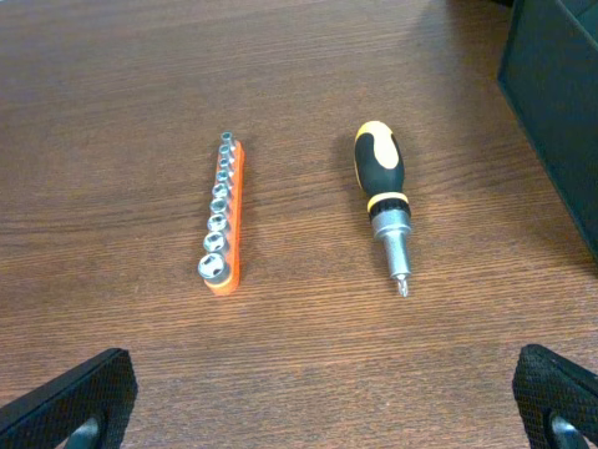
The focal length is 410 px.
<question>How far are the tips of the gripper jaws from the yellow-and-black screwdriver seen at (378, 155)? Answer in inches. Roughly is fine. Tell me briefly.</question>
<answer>7 inches away.</answer>
